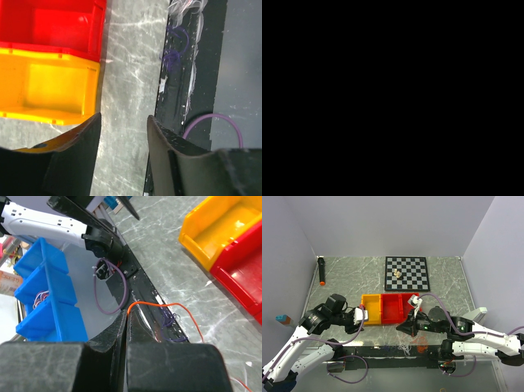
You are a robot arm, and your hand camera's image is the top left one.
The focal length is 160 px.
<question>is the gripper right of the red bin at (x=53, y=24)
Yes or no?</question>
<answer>yes</answer>
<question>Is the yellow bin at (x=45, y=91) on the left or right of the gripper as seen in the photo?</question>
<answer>left</answer>
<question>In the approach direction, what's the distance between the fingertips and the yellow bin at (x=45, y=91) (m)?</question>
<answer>around 0.152 metres</answer>
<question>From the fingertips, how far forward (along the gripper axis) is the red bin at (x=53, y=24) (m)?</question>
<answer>around 0.264 metres</answer>
